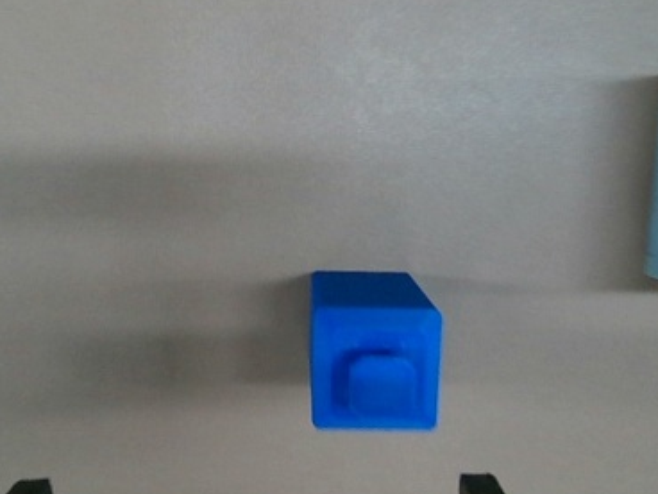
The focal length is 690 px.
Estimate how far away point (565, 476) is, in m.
0.33
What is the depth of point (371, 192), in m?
0.31
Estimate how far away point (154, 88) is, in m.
0.30
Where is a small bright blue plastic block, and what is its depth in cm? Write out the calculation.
Location: (376, 328)
Endpoints: (312, 350), (440, 350)
Span in the image = 440 − 312 = 128 px
True span ≈ 4.6 cm
Distance from the camera = focal length × true span ÷ span in the image = 690 × 4.6 ÷ 128 = 24.8 cm
